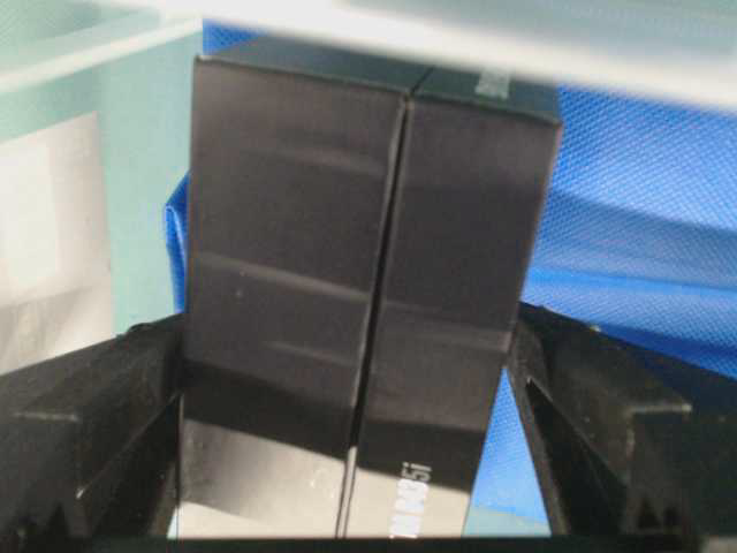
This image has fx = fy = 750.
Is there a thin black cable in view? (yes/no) no
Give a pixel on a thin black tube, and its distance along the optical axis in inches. no thin black tube visible
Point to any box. (358, 300)
